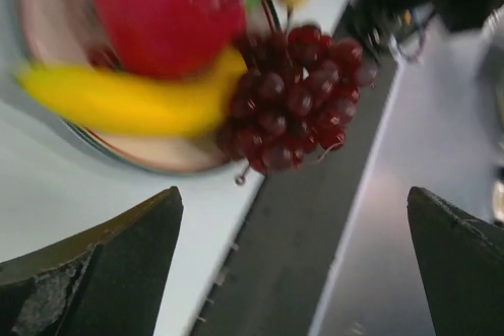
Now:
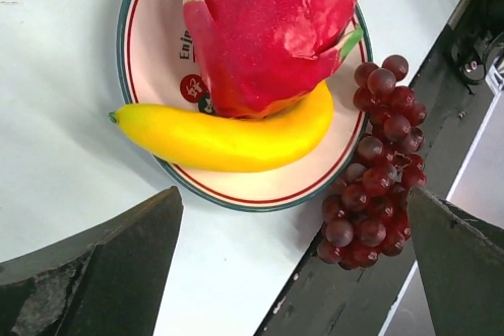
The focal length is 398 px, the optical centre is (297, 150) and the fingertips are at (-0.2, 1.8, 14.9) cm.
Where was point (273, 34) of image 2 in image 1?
out of view
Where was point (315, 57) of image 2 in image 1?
[222, 12]
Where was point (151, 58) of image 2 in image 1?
[52, 25]
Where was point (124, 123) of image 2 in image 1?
[31, 87]
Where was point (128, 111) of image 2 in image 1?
[34, 73]
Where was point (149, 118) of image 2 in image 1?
[58, 79]
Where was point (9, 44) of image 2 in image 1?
out of view
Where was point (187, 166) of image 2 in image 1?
[103, 131]
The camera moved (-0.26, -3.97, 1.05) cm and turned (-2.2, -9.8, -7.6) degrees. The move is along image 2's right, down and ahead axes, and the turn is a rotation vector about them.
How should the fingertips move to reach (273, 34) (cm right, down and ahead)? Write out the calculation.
Match in image 1: out of view, so can't triangulate
Depth by eye ≈ 19.8 cm
Right of the camera = (x - centre x) · depth / focal length = (273 - 297) · 19.8 / 398 = -1.2 cm
Down from the camera = (y - centre y) · depth / focal length = (34 - 150) · 19.8 / 398 = -5.8 cm
Offset = (right, down, depth) - fingertips = (-1.2, -5.8, 19.8) - (-0.2, 1.8, 14.9) = (-1.0, -7.6, 4.9) cm
If I closed now, would that point be between the fingertips? no
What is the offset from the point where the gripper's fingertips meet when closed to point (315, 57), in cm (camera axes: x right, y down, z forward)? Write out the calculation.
Match in image 1: (222, 12)
Lens distortion: small
Without the rotation = (222, 12) rotated by (2.2, 9.8, 7.6) degrees = (310, -8)
Parallax in y = -8 - 57 = -65 px
Pixels from centre = -8 - 150 = -158 px
Depth = (focal length · move down - pixels from centre · move ahead) / parallax = (398 · (-3.97) - (-158) · 1.05) / (-65) = (-1580.06 - (-165.9)) / (-65) = -1414.16 / (-65) = 21.8 cm
Right of the camera = (x - centre x) · depth / focal length = (315 - 297) · 21.8 / 398 = 1.0 cm
Down from the camera = (y - centre y) · depth / focal length = (57 - 150) · 21.8 / 398 = -5.1 cm
Offset = (right, down, depth) - fingertips = (1.0, -5.1, 21.8) - (-0.2, 1.8, 14.9) = (1.2, -6.9, 6.9) cm
If I closed now, would that point be between the fingertips? no
